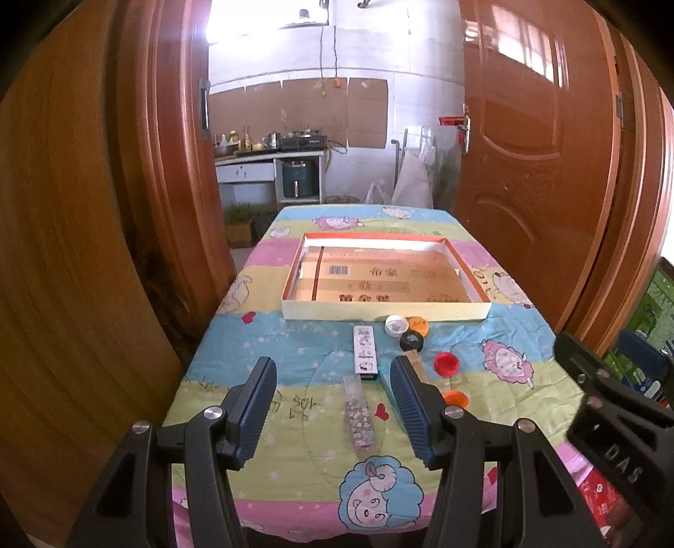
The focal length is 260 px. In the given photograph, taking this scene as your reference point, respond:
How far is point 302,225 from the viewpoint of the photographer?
0.65m

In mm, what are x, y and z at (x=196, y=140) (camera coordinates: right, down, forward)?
(-185, -206, 263)

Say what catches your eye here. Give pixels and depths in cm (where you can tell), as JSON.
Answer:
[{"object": "pastel cartoon-sheep cloth", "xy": [505, 358], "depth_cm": 28.1}, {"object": "shallow white box tray", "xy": [386, 313], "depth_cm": 34.0}, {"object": "white printed flat box", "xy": [364, 348], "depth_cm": 29.8}, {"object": "clear patterned case", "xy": [358, 412]}, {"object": "orange cap", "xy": [418, 324], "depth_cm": 32.6}, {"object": "kitchen counter", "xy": [269, 155], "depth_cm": 155.5}]

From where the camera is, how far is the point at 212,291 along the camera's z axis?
37.1 centimetres

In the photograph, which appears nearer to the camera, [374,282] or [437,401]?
[437,401]

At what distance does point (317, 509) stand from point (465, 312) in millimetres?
306

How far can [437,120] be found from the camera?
1.78 m

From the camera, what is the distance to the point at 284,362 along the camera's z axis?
29.1 centimetres

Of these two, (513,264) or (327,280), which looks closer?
(327,280)

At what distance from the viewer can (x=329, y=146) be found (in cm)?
193.6

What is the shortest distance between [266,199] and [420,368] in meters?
2.07

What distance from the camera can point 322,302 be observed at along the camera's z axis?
0.33 meters

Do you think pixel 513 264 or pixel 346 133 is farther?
pixel 346 133

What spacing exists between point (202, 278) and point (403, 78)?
2.33 meters

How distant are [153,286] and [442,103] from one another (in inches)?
98.06

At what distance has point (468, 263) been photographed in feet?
1.60

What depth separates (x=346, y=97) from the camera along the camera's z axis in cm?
171.1

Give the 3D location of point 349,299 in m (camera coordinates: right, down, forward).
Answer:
(0.022, 0.008, 0.386)
